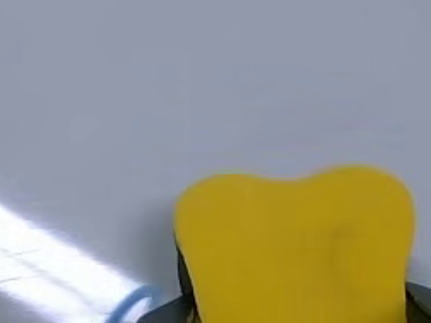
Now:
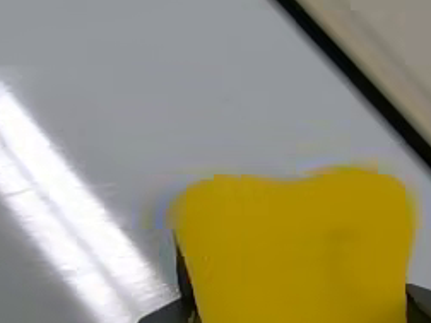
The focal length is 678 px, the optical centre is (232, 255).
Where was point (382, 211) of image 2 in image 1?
moved
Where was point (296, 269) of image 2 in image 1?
moved
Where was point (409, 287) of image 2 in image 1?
on the gripper
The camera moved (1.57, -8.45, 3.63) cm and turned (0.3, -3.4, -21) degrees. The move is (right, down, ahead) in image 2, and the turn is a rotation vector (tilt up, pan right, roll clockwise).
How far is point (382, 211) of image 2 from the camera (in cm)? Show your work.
Match in image 1: it moved, so can't triangulate
Depth ≈ 10.1 cm
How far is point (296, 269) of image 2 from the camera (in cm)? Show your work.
Match in image 1: it moved, so can't triangulate
Depth ≈ 9.5 cm
